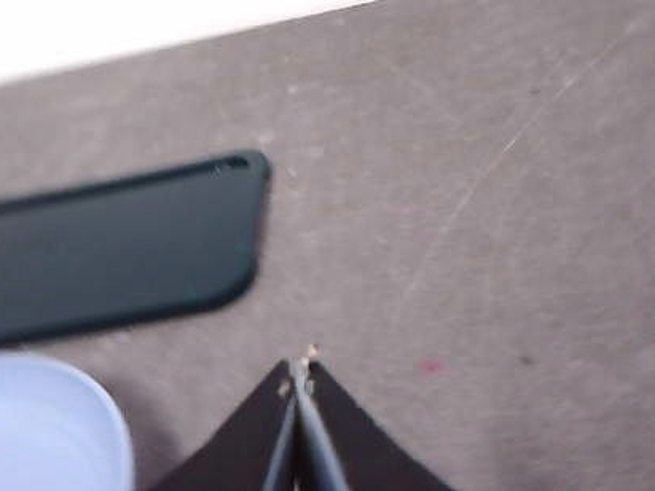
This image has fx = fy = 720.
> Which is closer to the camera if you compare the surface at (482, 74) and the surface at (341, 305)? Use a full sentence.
In the depth comparison of the surface at (482, 74) and the surface at (341, 305), the closer one is the surface at (341, 305).
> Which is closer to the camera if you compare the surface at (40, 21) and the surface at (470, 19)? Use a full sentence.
In the depth comparison of the surface at (40, 21) and the surface at (470, 19), the closer one is the surface at (470, 19).
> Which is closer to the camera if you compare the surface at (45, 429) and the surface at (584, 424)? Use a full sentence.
In the depth comparison of the surface at (45, 429) and the surface at (584, 424), the closer one is the surface at (584, 424).
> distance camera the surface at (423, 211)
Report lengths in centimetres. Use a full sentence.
From the viewpoint of this photo, the surface at (423, 211) is 39.4 centimetres away.
